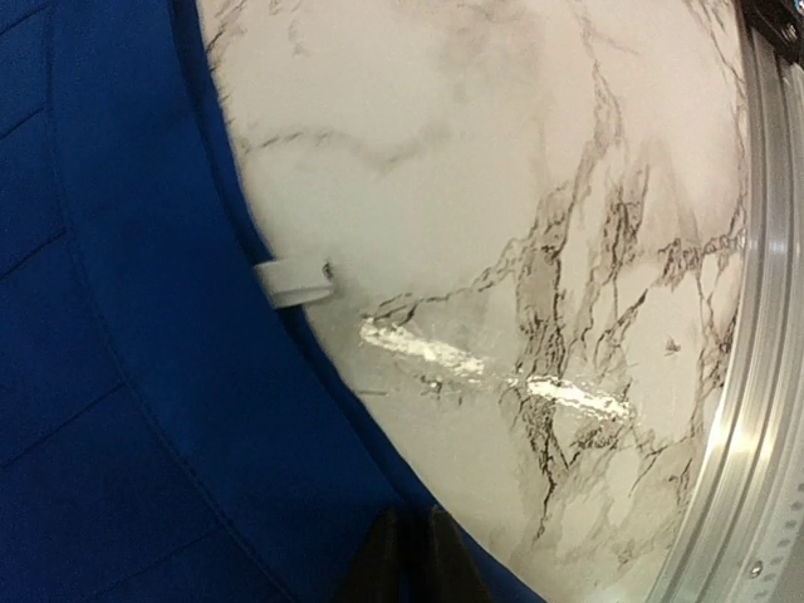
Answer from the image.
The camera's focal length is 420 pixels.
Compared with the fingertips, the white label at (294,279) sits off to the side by 2.9 cm left.
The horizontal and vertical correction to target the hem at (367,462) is 1.2 cm left and 1.1 cm up.
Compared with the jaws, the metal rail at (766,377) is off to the right.
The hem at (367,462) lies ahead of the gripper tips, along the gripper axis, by 1.3 cm.
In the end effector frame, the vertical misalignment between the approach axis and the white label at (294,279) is 5.2 cm up.
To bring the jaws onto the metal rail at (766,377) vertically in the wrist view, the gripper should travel 0.4 cm up.
